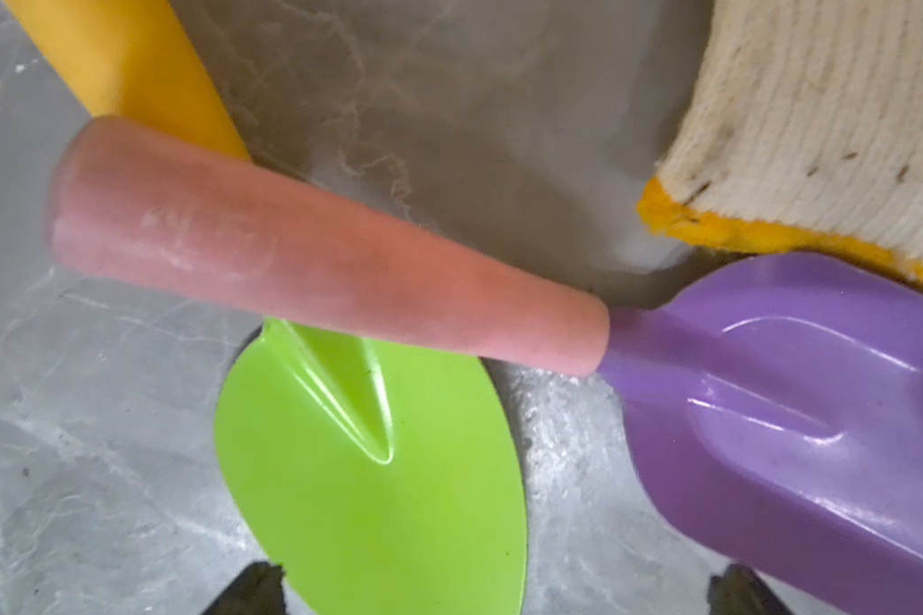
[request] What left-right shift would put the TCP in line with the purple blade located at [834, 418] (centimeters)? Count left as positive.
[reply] -8.1
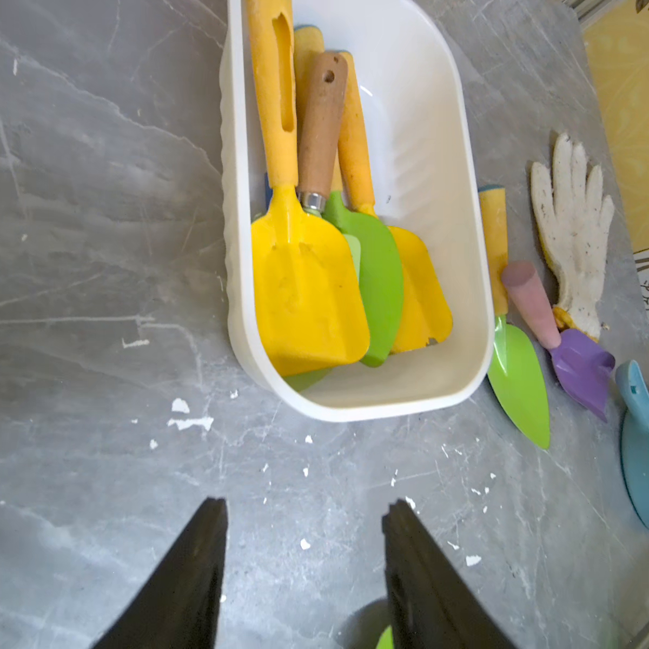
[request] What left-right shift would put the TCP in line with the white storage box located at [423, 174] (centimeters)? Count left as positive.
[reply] -9.4
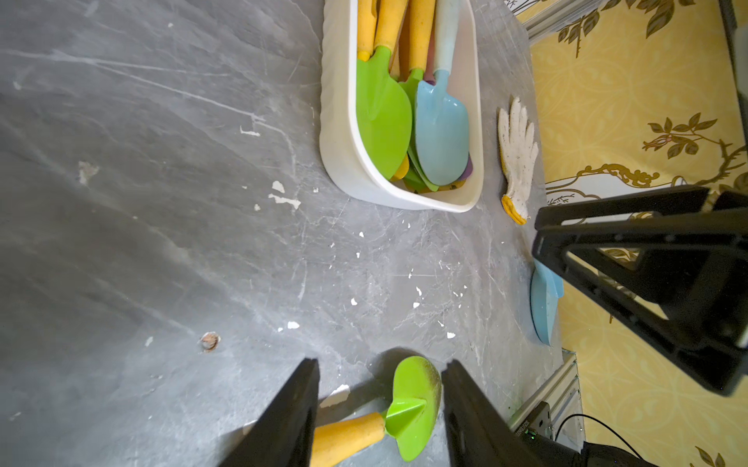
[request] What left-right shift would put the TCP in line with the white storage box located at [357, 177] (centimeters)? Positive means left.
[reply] 1.3
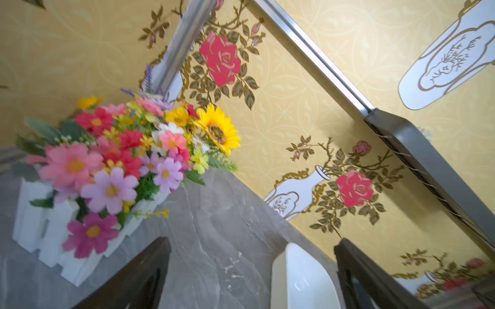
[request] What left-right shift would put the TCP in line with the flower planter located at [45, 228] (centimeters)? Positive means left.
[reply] 21.7
